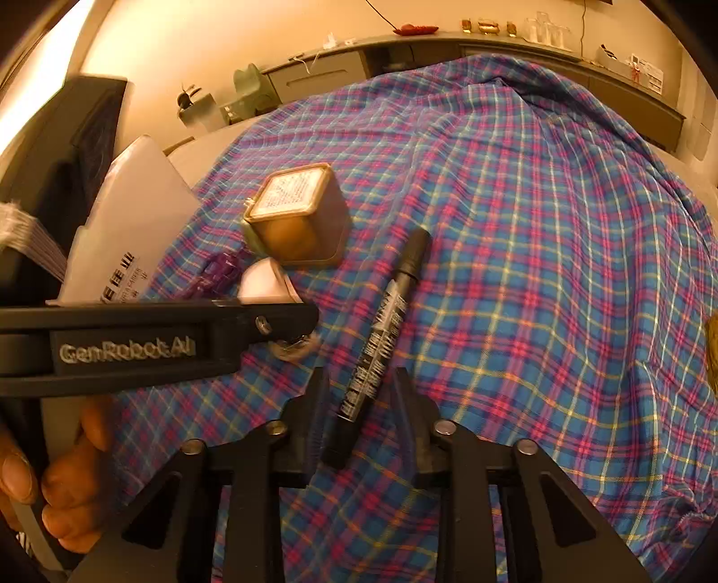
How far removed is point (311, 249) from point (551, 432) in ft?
0.522

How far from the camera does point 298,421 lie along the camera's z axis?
8.2 cm

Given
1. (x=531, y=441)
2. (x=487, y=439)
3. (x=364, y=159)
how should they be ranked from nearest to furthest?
1. (x=531, y=441)
2. (x=487, y=439)
3. (x=364, y=159)

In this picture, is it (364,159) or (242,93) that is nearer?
(364,159)

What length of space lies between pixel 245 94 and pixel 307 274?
202.3 cm

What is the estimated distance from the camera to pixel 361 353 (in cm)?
13.0

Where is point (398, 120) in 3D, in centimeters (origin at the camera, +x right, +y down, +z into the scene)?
(4.3, -20.2, 25.4)

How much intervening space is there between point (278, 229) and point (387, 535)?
15.8 centimetres

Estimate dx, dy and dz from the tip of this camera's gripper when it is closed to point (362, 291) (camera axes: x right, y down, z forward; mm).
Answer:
(1, -43, 19)

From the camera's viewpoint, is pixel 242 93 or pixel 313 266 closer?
pixel 313 266

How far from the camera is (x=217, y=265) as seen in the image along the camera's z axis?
18.9cm

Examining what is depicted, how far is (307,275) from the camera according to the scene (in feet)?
0.574

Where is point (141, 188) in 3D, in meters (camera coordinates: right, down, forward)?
(-0.209, -0.111, 0.186)

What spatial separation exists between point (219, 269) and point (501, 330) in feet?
0.607

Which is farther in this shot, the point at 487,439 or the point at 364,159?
the point at 364,159

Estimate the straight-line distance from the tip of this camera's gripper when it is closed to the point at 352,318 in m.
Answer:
0.032

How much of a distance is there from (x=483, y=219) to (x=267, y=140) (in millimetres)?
310

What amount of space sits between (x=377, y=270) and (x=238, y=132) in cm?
46.2

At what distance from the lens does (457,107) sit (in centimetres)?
23.9

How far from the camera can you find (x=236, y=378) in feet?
0.498

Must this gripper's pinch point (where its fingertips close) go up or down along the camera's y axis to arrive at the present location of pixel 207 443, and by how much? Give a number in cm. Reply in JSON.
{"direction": "down", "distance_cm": 4.8}

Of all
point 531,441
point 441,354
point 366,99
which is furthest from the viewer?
point 366,99

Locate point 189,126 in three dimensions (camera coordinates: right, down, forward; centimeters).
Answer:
(-140.7, -146.9, 160.6)

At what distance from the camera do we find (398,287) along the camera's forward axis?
0.139 m

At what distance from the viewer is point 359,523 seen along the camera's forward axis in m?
0.081

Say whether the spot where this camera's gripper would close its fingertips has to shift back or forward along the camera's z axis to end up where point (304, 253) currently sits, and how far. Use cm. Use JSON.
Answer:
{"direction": "forward", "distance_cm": 3.4}

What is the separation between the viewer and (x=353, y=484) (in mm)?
106
